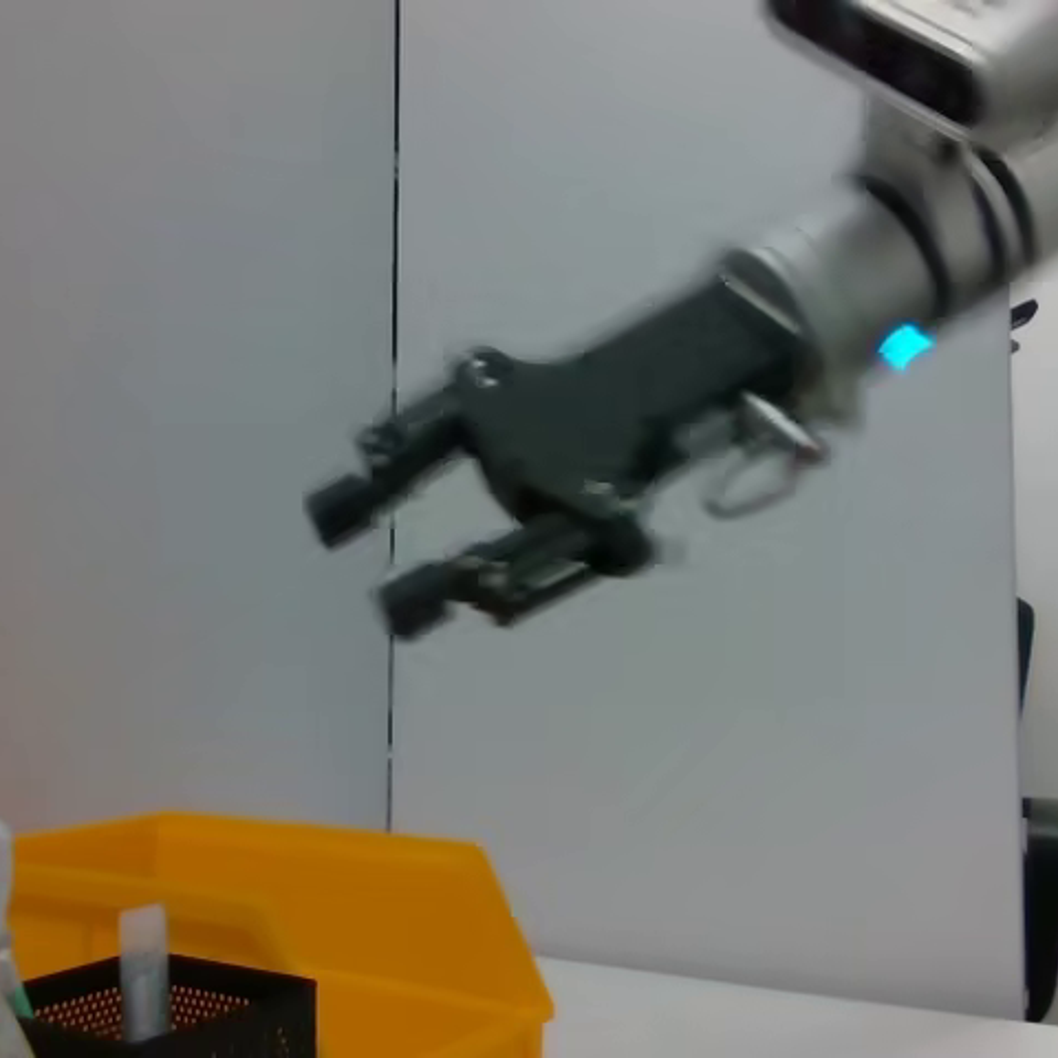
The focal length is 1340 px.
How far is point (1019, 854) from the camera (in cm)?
76.9
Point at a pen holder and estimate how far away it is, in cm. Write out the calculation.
Position in the image: (78, 1003)
Edges: (31, 1007), (314, 1007)
Span in the image = 314 - 31 = 283 px
True span ≈ 8.3 cm
Depth = focal length × true span / span in the image = 1340 × 8.3 / 283 = 39.3 cm
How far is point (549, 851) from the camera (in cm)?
87.6
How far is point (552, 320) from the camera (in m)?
0.90
